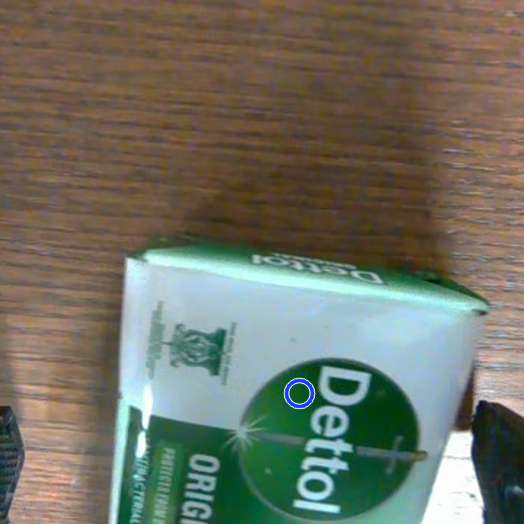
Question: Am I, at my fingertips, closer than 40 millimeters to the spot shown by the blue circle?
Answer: Yes

